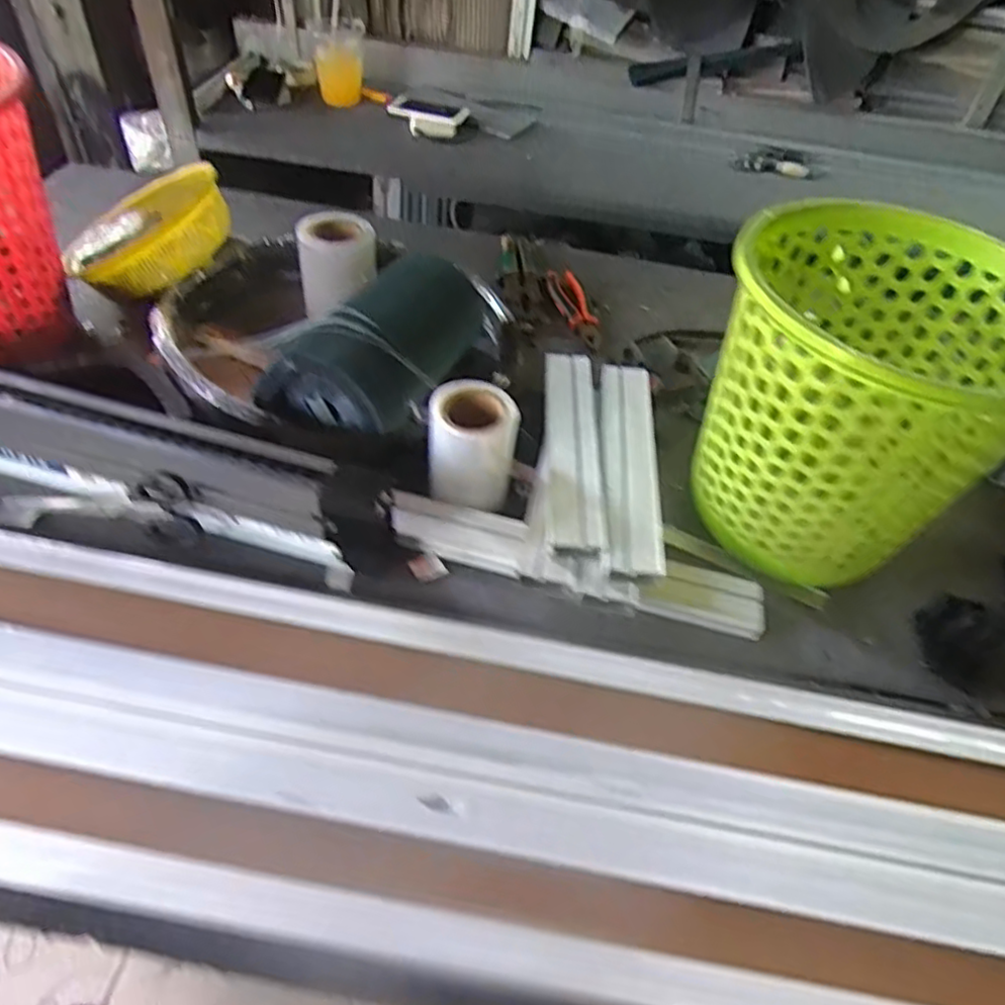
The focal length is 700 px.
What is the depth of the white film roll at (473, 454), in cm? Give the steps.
Opposite edges: (475, 380), (476, 510)
Actual size ~ 11.2 cm
Size in pixels = sqrt((476 - 475)**2 + (510 - 380)**2) = 130 px
Depth = focal length * actual size / size in pixels = 700 * 11.2 / 130 = 60.3 cm
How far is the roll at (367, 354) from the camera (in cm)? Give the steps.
Opposite edges: (450, 261), (296, 418)
Actual size ~ 21.2 cm
Size in pixels = sqrt((450 - 296)**2 + (418 - 261)**2) = 220 px
Depth = focal length * actual size / size in pixels = 700 * 21.2 / 220 = 67.5 cm
